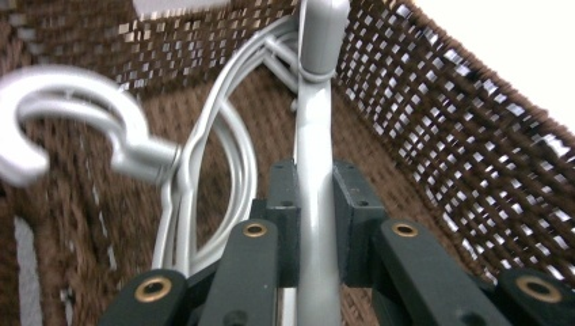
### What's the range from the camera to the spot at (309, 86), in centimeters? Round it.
13

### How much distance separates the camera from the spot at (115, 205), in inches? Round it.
8

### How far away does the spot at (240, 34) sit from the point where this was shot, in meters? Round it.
0.29

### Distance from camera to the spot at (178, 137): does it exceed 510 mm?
no

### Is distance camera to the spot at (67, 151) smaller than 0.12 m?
no

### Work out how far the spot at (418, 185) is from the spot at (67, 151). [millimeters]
274

